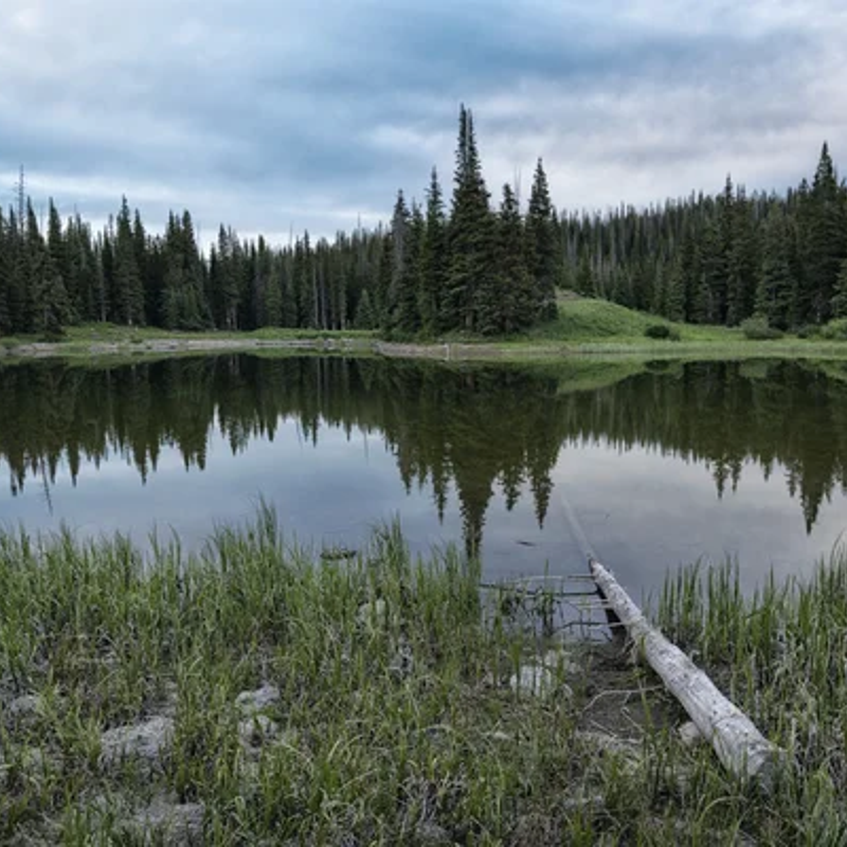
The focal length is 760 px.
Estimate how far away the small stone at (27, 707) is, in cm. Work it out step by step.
Edges: (6, 705), (44, 705)
True size ~ 29.3 cm
Size in the image = 44 - 6 = 38 px
Depth = focal length * true size / size in the image = 760 * 29.3 / 38 = 586.0 cm
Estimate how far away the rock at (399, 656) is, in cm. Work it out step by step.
Edges: (407, 641), (397, 678)
True size ~ 33.9 cm
Size in the image = sqrt((407 - 397)**2 + (678 - 641)**2) = 38 px
Depth = focal length * true size / size in the image = 760 * 33.9 / 38 = 678.0 cm
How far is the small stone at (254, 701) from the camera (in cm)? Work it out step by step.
Edges: (235, 706), (280, 692)
True size ~ 37.7 cm
Size in the image = sqrt((280 - 235)**2 + (706 - 692)**2) = 47 px
Depth = focal length * true size / size in the image = 760 * 37.7 / 47 = 609.6 cm
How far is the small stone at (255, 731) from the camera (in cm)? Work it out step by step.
Edges: (237, 729), (277, 729)
True size ~ 29.2 cm
Size in the image = 277 - 237 = 40 px
Depth = focal length * true size / size in the image = 760 * 29.2 / 40 = 554.8 cm
